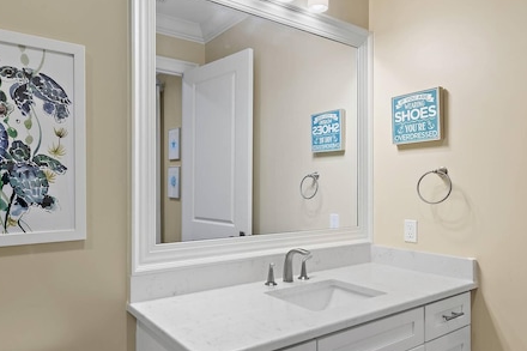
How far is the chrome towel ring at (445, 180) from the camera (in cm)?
191.1
